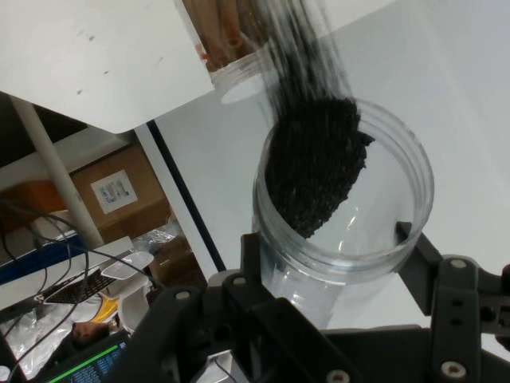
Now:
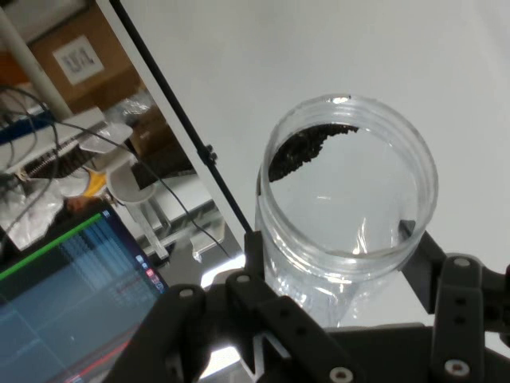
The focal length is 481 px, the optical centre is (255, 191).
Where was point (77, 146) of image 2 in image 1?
[97, 272]
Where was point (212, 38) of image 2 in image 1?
[243, 178]
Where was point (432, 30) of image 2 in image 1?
[453, 182]
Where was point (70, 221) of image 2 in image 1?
[83, 352]
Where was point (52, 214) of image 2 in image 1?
[59, 340]
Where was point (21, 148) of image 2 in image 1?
[55, 274]
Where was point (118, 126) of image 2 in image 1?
[141, 253]
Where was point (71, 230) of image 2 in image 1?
[84, 362]
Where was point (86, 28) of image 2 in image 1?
[125, 162]
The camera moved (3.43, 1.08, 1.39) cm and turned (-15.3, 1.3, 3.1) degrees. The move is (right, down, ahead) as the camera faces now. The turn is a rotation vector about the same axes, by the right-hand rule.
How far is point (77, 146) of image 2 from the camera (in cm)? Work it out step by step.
In image 1: (97, 272)
Lens distortion: small
Corrected for the turn = (97, 272) rotated by (15.3, -1.3, -3.1) degrees = (88, 152)
Parallax in x = 88 - 77 = 11 px
Pixels from centre = 88 - 255 = -167 px
Depth = (focal length · move right - pixels from centre · move ahead) / parallax = (481 · 3.43 - (-167) · 1.39) / 11 = (1649.83 - (-232.13)) / 11 = 1881.96 / 11 = 171.1 cm
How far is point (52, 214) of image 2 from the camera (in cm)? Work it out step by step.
In image 1: (59, 340)
Lens distortion: small
Corrected for the turn = (59, 340) rotated by (15.3, -1.3, -3.1) degrees = (60, 218)
Parallax in x = 60 - 52 = 8 px, too small to triangulate
Depth ≈ 221.7 cm
